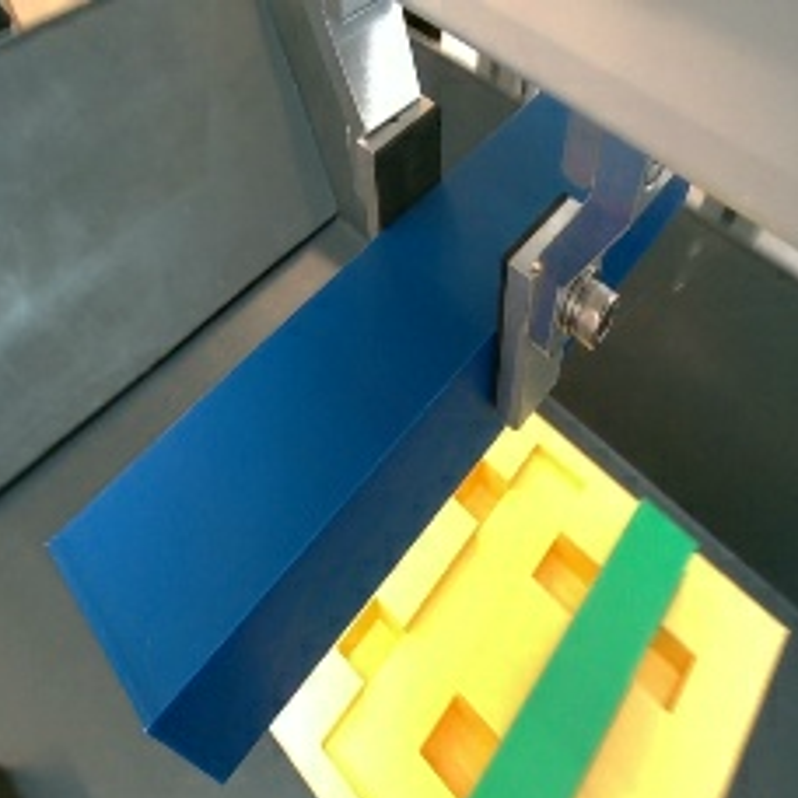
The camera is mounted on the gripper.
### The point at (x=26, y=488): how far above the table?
0 mm

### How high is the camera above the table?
360 mm

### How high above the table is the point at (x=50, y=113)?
119 mm

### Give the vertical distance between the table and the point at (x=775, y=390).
109 mm

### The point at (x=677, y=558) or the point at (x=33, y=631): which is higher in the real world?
the point at (x=677, y=558)

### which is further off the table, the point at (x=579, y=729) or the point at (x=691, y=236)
the point at (x=691, y=236)

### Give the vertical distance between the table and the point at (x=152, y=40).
127 mm

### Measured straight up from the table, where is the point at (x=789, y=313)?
144 mm

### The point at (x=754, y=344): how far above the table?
122 mm

